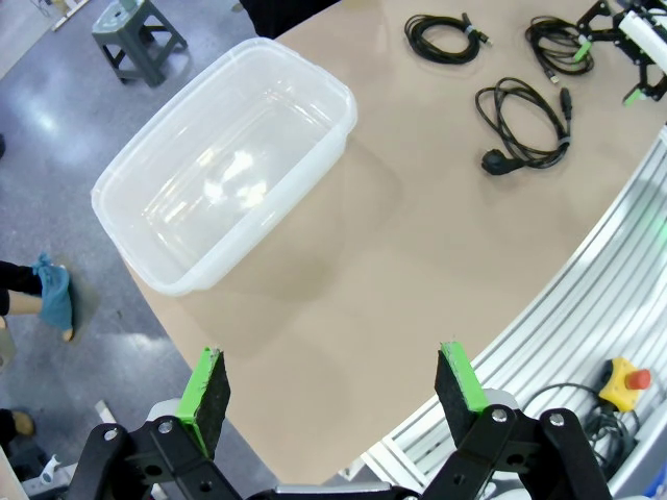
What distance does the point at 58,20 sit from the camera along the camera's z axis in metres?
1.97

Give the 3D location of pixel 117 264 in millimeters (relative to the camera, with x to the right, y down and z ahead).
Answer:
(-962, 29, 1512)

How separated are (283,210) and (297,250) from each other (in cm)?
5.7

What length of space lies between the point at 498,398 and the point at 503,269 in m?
0.42

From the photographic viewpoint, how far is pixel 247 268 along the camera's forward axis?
50.9 cm

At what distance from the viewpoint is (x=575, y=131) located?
514 mm

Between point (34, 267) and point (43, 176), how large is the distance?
2.144ft

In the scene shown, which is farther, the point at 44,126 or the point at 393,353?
the point at 44,126

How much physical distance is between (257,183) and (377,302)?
236mm

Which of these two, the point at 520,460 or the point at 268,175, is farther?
the point at 268,175

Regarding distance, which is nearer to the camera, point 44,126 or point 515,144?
point 515,144

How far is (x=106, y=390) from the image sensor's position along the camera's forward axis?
1401mm

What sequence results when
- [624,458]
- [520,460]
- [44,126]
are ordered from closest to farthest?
[520,460] → [624,458] → [44,126]

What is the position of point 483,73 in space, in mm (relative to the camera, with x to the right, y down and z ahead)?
(255, -310, 548)

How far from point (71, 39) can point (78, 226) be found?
5.198ft

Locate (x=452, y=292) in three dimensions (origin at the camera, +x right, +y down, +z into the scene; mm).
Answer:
(160, 46, 480)

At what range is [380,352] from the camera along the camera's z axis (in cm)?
47.2

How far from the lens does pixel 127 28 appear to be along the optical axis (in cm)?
131.6

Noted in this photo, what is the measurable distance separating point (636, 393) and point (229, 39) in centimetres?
215.5

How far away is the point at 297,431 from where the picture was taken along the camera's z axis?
458mm

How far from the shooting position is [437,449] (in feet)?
1.88

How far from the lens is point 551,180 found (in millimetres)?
500

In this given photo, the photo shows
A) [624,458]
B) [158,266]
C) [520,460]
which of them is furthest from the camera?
[624,458]
